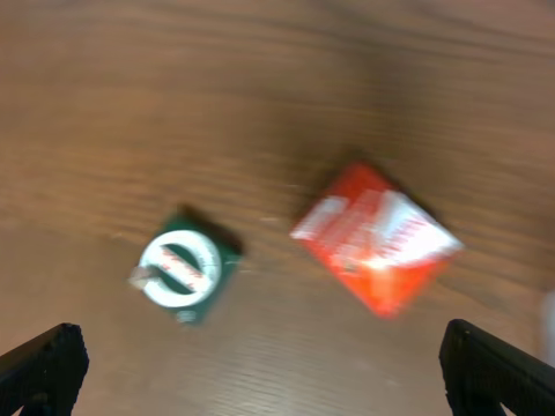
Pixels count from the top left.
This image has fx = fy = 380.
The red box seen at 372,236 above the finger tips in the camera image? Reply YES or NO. YES
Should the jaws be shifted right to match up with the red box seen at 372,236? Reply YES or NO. YES
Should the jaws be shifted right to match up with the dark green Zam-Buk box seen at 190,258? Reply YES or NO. NO
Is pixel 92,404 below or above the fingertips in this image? below
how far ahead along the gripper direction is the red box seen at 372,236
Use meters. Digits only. 0.152
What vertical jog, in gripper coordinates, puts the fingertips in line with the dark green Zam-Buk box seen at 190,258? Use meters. down 0.084
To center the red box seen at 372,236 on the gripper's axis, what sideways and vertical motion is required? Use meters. right 0.082 and down 0.058
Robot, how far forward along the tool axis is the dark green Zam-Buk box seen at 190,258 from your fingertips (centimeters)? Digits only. 16.5
